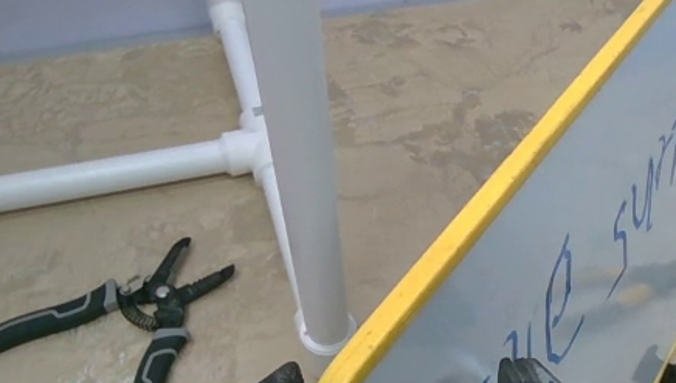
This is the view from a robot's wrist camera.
**Which is nearest the camera out of the spot at (451, 141) and the spot at (600, 104)?**
Comparing the spot at (451, 141) with the spot at (600, 104), the nearer to the camera is the spot at (600, 104).

**in the picture how much farther away the spot at (523, 82) is than the spot at (397, 352)**
The depth of the spot at (523, 82) minus the depth of the spot at (397, 352) comes out to 48.4 cm.

**If I'm looking through this camera, how far away is the spot at (625, 138)?**
From the lens, the spot at (625, 138) is about 21.4 cm away.

**Could you check which is nearer to the camera, the spot at (532, 233) or the spot at (315, 162)?**
Between the spot at (532, 233) and the spot at (315, 162), the one closer to the camera is the spot at (532, 233).

**Estimate the distance that separates the spot at (625, 138) and the spot at (523, 82).**
As the crow flies, the spot at (625, 138) to the spot at (523, 82) is 41.9 cm.

**Please compute the straight-line distance between the spot at (451, 141) and the spot at (532, 233).**
The spot at (532, 233) lies at a distance from the spot at (451, 141) of about 40.1 cm.

